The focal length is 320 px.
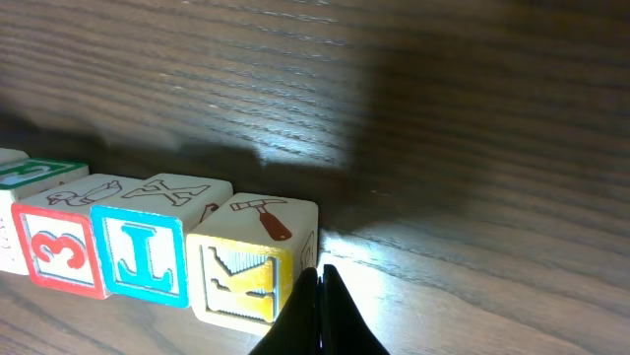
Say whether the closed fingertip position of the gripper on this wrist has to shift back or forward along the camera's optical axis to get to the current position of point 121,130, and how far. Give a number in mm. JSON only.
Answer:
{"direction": "forward", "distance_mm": 19}

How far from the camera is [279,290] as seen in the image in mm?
84

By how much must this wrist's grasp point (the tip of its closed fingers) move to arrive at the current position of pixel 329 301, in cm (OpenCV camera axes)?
(0.4, -0.6, -2.1)

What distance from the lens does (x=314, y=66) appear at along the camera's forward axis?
0.305ft

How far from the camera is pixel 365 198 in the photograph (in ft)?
0.337

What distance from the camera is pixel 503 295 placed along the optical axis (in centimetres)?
10.3

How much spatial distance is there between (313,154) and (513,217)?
63 mm

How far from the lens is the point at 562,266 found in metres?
0.096

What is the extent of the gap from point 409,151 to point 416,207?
18 mm

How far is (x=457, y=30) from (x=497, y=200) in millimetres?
50

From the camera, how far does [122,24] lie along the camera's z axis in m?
0.101

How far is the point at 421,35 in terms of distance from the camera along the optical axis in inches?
3.35

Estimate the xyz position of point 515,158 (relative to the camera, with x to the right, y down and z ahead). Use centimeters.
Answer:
(5.7, -0.5, 9.0)

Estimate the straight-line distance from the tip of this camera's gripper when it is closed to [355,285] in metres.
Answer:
0.025

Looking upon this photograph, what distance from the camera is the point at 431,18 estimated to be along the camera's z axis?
0.273 feet

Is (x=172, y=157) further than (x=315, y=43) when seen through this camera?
Yes

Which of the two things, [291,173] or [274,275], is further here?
[291,173]

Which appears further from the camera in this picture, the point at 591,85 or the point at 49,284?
the point at 49,284

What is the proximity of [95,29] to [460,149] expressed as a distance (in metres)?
0.121

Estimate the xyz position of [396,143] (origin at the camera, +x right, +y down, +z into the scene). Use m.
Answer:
(0.025, -0.010, 0.095)

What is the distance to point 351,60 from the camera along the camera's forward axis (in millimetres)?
91

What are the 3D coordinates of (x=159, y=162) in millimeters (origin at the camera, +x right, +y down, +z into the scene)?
(-55, -5, 114)

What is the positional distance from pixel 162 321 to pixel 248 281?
0.268ft

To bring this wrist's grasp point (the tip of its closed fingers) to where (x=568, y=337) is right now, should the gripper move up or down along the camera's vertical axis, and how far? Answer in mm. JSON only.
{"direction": "down", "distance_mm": 17}

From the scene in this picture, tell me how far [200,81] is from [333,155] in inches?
1.91
